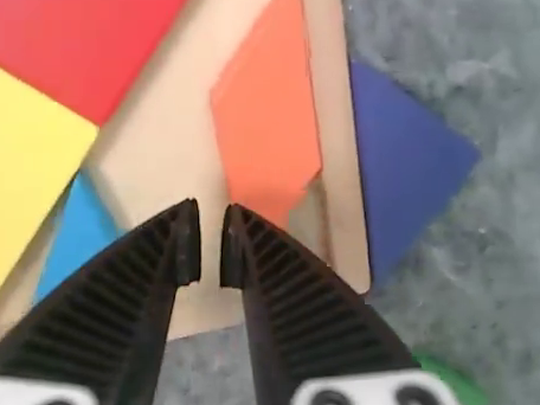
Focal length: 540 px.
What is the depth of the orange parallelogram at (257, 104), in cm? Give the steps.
Real size ≈ 2.7 cm
Edges: (212, 110), (312, 98)
Size in the image = √((312 − 212)² + (110 − 98)²) = 101 px
Depth = focal length × real size ÷ size in the image = 540 × 2.7 ÷ 101 = 14.4 cm
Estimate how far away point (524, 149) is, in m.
0.161
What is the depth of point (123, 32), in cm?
13.2
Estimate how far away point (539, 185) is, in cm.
16.5
